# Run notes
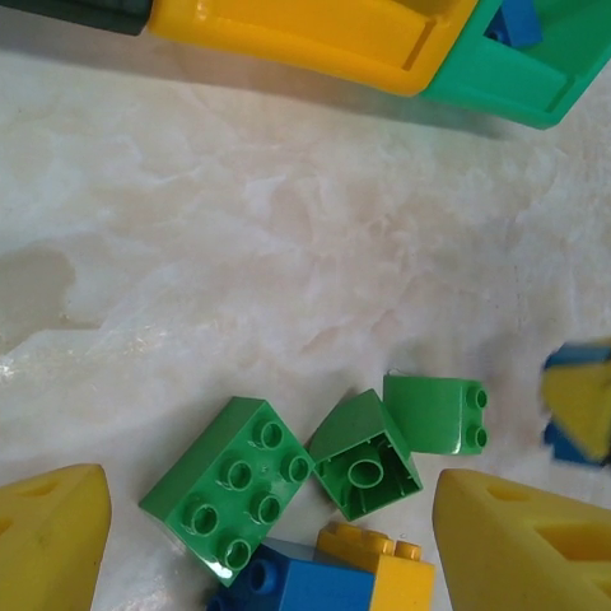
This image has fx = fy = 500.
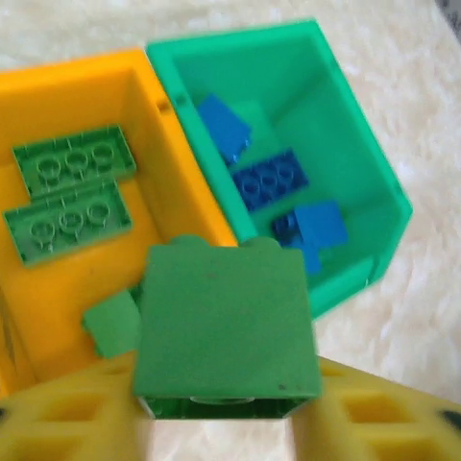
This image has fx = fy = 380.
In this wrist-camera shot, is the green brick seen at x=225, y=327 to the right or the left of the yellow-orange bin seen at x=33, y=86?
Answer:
right
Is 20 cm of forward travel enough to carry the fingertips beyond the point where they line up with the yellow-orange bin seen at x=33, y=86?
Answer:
yes
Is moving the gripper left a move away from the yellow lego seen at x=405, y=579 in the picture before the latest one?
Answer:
yes
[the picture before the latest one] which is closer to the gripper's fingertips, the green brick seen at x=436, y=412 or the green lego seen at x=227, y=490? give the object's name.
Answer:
the green lego
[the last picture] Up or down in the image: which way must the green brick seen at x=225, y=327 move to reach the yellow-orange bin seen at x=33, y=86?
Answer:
up
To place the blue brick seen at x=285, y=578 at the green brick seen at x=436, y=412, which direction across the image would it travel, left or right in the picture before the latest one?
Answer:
right
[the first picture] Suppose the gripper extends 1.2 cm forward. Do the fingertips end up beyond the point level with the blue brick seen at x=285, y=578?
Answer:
no
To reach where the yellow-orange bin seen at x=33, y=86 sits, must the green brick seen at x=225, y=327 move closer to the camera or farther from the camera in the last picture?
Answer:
farther
